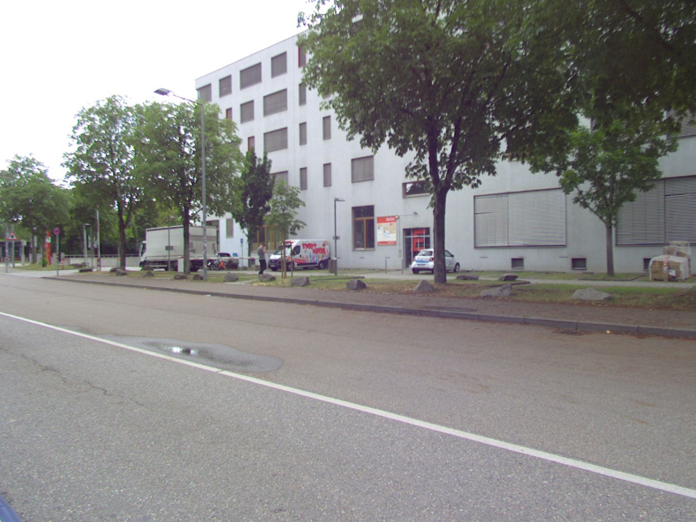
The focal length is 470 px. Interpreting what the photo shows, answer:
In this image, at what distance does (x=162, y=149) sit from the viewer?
24.3m

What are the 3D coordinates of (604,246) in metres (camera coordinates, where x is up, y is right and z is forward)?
(0.78, 14.37, 26.22)

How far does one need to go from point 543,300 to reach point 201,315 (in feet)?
28.1

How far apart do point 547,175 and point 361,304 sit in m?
20.5

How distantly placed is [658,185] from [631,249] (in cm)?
349

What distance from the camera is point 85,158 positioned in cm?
2845

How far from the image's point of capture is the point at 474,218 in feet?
103

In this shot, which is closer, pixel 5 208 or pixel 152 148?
pixel 152 148

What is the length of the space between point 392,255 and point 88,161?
2100 cm

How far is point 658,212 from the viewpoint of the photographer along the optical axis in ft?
80.8

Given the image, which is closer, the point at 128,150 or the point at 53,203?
the point at 128,150

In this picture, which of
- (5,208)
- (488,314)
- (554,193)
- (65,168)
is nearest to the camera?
(488,314)

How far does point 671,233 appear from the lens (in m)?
24.3

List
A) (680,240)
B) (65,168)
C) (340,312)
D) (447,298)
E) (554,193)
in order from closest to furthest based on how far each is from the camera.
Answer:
(340,312), (447,298), (680,240), (554,193), (65,168)

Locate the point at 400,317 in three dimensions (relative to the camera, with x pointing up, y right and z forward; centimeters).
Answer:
(-128, 124, 1111)

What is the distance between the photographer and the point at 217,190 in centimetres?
2712

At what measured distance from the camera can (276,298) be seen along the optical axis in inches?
576

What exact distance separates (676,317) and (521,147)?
7.46 m

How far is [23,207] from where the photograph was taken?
4008 cm

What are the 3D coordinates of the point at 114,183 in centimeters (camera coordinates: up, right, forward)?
(501, -1554, 3148)

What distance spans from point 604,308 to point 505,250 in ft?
66.4

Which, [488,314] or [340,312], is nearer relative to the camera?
[488,314]

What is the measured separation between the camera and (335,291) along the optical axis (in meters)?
16.2
